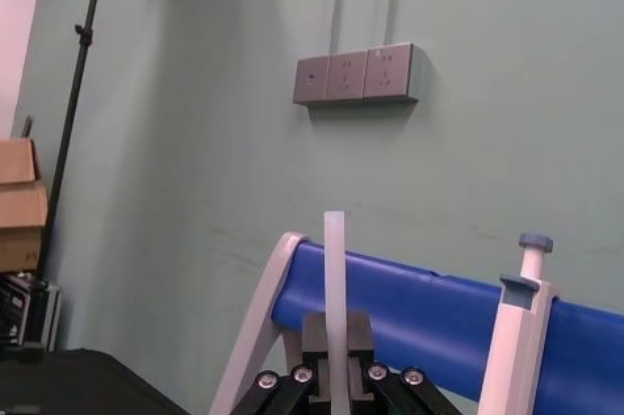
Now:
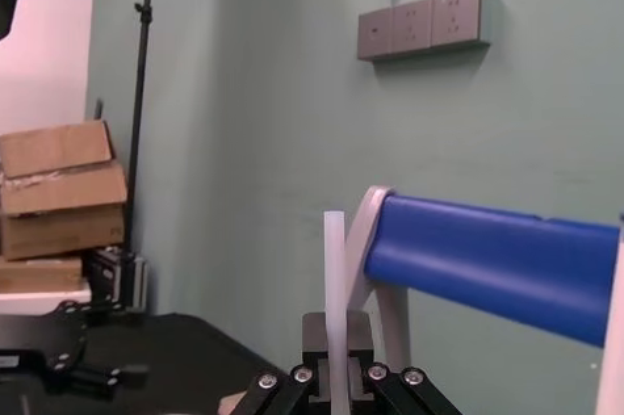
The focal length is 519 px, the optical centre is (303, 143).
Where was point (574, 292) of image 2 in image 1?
[460, 347]
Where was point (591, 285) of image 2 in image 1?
[474, 341]
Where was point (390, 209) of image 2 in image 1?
[302, 256]
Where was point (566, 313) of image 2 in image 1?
[452, 367]
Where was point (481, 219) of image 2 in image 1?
[384, 272]
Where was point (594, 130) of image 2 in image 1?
[504, 190]
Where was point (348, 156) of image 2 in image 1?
[277, 197]
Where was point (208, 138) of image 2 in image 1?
[139, 167]
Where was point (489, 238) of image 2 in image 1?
[389, 290]
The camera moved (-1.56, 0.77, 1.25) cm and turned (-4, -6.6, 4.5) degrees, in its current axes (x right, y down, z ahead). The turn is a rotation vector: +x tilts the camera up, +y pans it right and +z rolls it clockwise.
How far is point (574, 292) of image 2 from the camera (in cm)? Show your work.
Same point in image 1: (460, 347)
Lens distortion: small
Corrected for the turn = (460, 347) rotated by (4, 6.6, -4.5) degrees = (538, 299)
Parallax in x = 538 - 574 = -36 px
Pixels from centre = 538 - 303 = 235 px
Depth = (focal length * move right - pixels from centre * move ahead) / parallax = (519 * (-1.56) - 235 * 1.25) / (-36) = (-809.64 - 293.75) / (-36) = -1103.39 / (-36) = 30.6 cm
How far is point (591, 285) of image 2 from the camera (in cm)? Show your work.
Same point in image 1: (474, 341)
Lens distortion: small
Corrected for the turn = (474, 341) rotated by (4, 6.6, -4.5) degrees = (552, 292)
Parallax in x = 552 - 591 = -39 px
Pixels from centre = 552 - 303 = 249 px
Depth = (focal length * move right - pixels from centre * move ahead) / parallax = (519 * (-1.56) - 249 * 1.25) / (-39) = (-809.64 - 311.25) / (-39) = -1120.89 / (-39) = 28.7 cm
